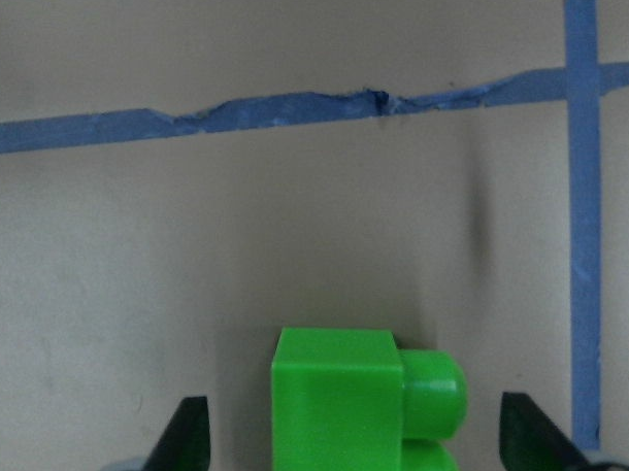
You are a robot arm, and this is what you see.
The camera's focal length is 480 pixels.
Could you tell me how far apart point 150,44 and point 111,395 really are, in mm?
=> 124 mm
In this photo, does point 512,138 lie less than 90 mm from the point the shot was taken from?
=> No
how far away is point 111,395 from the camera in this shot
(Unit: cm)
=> 17.6 cm
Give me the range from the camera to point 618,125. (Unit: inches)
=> 6.0 in
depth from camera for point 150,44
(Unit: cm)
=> 15.6 cm
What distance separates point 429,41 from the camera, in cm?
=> 15.2 cm
